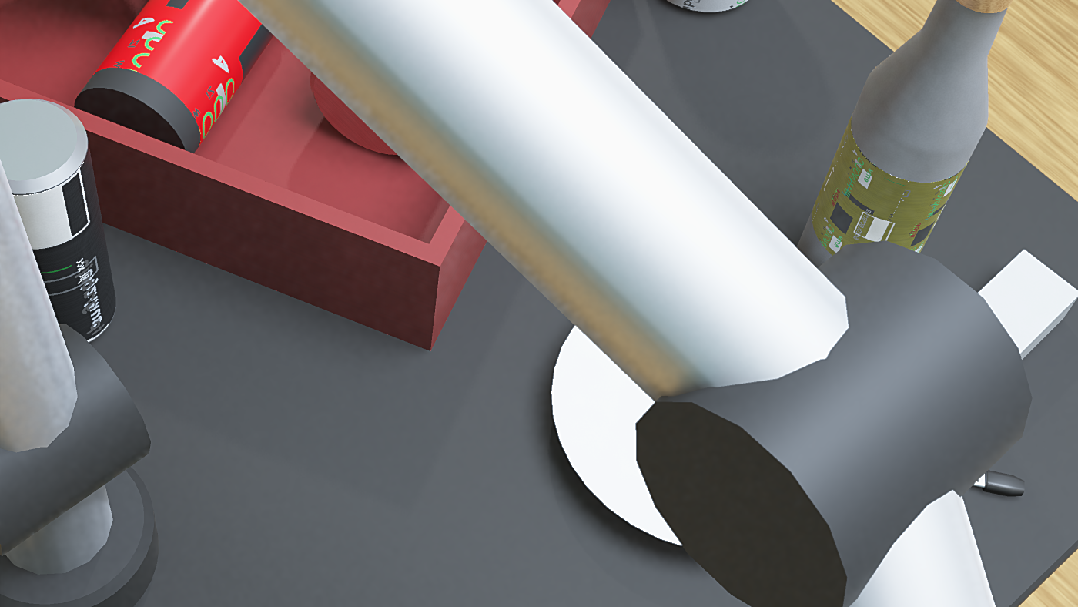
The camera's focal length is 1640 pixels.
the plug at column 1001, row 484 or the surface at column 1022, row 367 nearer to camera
the surface at column 1022, row 367

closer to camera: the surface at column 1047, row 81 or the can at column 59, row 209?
the can at column 59, row 209

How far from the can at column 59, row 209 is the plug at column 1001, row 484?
approximately 0.469 meters

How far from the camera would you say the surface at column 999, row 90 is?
approximately 2.146 meters

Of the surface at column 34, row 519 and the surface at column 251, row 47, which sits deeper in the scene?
the surface at column 251, row 47

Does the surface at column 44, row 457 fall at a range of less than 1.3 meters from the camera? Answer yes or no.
yes

